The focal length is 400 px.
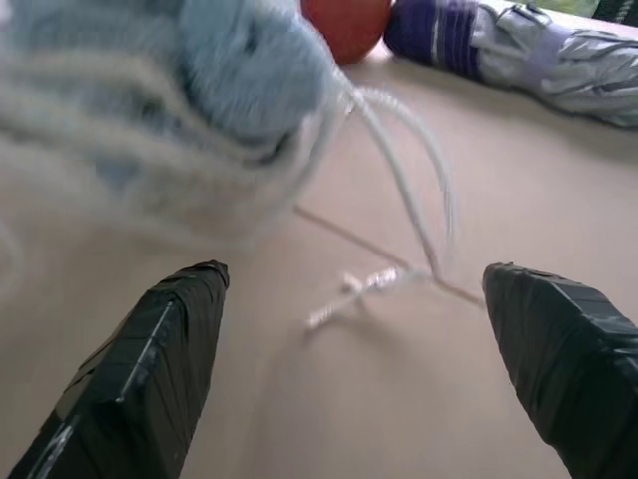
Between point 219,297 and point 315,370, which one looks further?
point 315,370

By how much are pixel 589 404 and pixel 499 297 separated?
0.106ft

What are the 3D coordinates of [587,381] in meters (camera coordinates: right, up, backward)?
(0.043, -0.023, -0.063)

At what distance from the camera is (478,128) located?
269 mm

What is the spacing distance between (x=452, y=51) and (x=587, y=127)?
0.119 m

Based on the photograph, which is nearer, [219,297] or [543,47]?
[219,297]

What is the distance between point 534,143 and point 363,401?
0.211m

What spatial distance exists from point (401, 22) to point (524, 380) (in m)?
0.339

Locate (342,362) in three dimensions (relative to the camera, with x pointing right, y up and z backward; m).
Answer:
(0.010, -0.047, -0.149)

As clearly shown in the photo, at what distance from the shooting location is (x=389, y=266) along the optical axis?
18.0 centimetres

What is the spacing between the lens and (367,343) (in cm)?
15.4

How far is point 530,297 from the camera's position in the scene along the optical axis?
8.0 cm

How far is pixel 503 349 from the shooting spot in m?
0.090

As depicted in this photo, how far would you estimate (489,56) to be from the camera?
0.308m

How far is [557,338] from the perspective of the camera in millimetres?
70

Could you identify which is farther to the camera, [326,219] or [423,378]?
[326,219]

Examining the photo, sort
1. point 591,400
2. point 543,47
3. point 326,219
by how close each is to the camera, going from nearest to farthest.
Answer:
1. point 591,400
2. point 326,219
3. point 543,47

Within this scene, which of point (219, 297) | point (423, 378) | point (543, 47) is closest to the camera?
point (219, 297)

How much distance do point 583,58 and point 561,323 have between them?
289 millimetres

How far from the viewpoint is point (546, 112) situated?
283mm

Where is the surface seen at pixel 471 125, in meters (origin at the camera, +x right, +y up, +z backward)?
(0.106, 0.078, -0.272)

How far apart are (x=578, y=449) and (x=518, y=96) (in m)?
0.294

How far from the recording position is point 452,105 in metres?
0.292
